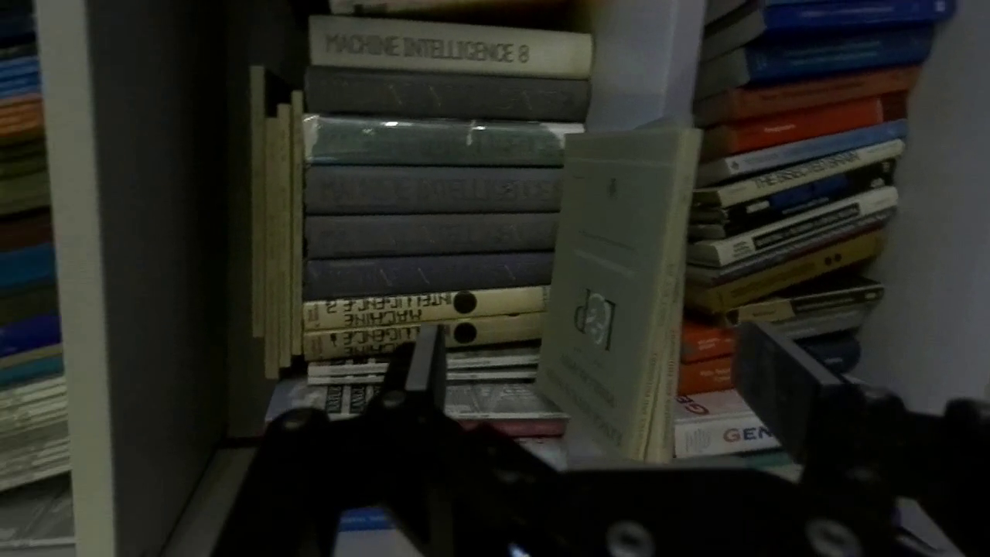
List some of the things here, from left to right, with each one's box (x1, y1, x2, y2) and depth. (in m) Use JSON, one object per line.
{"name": "blue book", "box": [0, 313, 61, 357], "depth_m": 0.411}
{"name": "blue book", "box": [0, 356, 63, 388], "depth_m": 0.417}
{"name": "dark gray hardcover book", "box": [303, 114, 584, 167], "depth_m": 0.461}
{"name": "thin tan book", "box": [303, 286, 549, 331], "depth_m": 0.502}
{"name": "dark gray hardcover book", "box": [304, 251, 554, 301], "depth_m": 0.485}
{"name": "dark gray hardcover book", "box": [304, 166, 562, 214], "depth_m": 0.465}
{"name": "dark gray hardcover book", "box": [305, 66, 590, 122], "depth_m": 0.451}
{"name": "dark gray hardcover book", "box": [305, 213, 558, 259], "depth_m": 0.477}
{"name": "white book", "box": [308, 366, 536, 385], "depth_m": 0.537}
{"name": "white book", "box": [308, 346, 539, 383], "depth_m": 0.532}
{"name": "white book", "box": [309, 15, 592, 79], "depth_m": 0.448}
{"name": "green hardcover book", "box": [537, 125, 702, 462], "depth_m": 0.400}
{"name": "white book", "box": [674, 390, 780, 458], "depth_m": 0.539}
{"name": "white book", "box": [688, 186, 898, 267], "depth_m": 0.570}
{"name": "white book", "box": [693, 139, 905, 207], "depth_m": 0.567}
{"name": "blue book", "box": [695, 26, 934, 100], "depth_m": 0.531}
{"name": "blue book", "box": [696, 119, 908, 187], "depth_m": 0.576}

